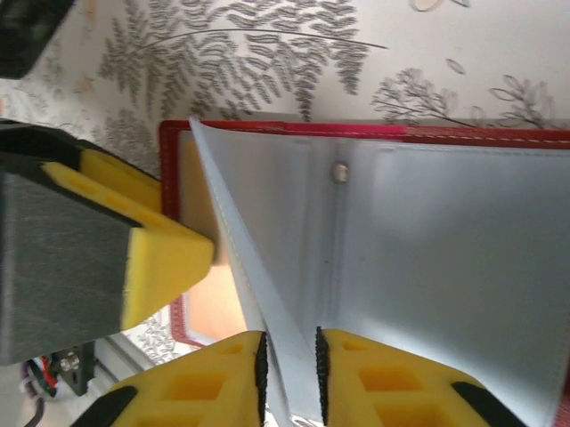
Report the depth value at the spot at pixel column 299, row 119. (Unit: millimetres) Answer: Approximately 125 mm
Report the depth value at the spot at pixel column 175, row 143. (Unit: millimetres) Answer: Approximately 147 mm
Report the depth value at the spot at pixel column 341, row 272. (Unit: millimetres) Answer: Approximately 122 mm
